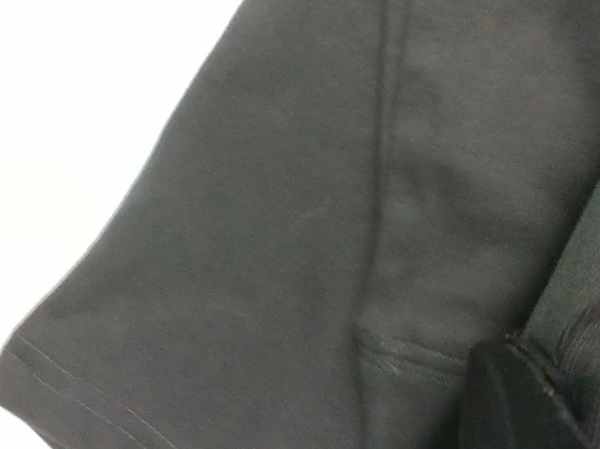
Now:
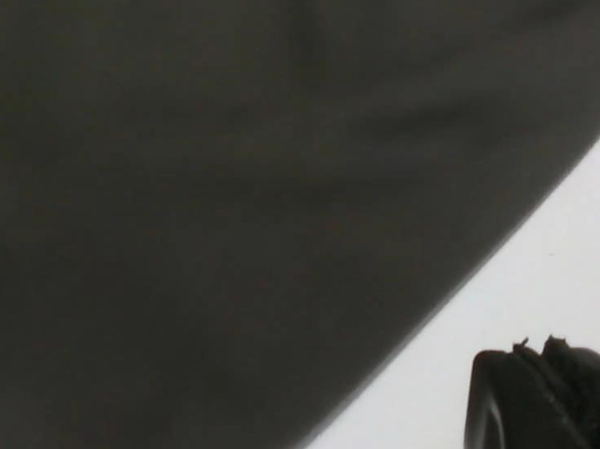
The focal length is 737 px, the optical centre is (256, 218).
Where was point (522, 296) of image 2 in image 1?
out of view
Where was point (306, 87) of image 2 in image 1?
out of view
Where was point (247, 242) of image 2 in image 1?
out of view
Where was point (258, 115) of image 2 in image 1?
out of view
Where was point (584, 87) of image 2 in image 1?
out of view
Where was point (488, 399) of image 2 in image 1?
on the gripper
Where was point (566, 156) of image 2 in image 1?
out of view
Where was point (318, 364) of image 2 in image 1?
out of view
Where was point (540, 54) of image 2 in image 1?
out of view
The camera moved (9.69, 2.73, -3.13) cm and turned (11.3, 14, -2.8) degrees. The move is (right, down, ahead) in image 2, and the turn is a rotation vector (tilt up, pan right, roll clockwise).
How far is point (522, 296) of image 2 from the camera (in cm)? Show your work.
Same point in image 1: out of view, so can't triangulate
Depth by eye ≈ 24.6 cm
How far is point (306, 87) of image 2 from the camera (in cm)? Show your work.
Same point in image 1: out of view, so can't triangulate
Depth by eye ≈ 25.8 cm
